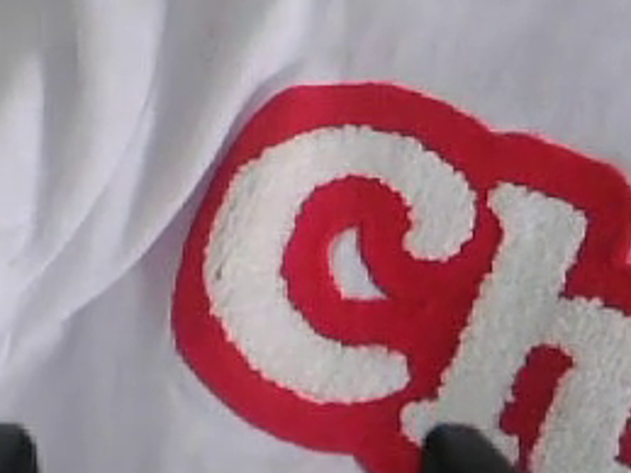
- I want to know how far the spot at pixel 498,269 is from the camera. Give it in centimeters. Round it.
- 27 centimeters
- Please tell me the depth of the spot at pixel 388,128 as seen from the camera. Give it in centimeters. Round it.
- 28 centimeters
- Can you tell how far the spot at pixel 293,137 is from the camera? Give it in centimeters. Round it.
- 29 centimeters
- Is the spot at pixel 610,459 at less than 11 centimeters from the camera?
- nope
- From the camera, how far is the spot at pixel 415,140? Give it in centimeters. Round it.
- 28 centimeters
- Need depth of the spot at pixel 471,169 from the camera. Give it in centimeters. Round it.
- 28 centimeters
